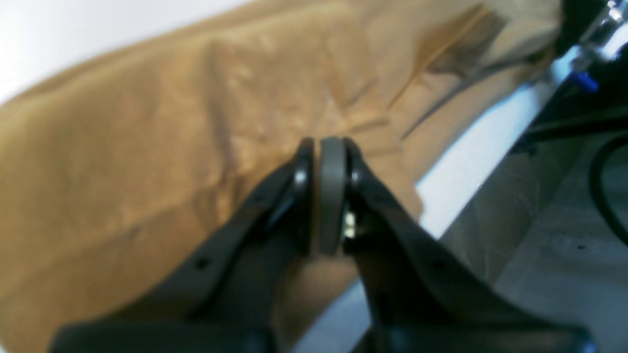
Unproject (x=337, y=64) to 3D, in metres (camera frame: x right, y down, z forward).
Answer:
(0.012, -0.058, 0.143)

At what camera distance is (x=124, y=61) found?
11.1 centimetres

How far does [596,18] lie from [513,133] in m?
0.102

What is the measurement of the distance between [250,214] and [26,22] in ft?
0.368

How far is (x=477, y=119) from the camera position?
207 mm

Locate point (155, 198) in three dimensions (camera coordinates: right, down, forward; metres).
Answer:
(-0.063, 0.009, 0.113)

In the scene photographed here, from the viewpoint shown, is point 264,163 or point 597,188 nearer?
point 264,163

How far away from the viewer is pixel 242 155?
0.128 metres

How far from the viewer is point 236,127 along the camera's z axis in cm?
12.7

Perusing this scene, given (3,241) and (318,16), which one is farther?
(318,16)

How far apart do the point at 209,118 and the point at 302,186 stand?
0.190 ft

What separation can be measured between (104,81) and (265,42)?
6.7cm

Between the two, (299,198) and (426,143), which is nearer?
(299,198)

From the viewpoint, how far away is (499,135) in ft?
0.730

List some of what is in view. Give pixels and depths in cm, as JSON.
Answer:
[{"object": "shirt", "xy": [145, 120], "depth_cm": 11.3}]

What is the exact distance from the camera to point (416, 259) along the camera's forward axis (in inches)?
2.43

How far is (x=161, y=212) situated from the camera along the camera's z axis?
113 millimetres

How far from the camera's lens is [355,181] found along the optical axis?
9.3 cm
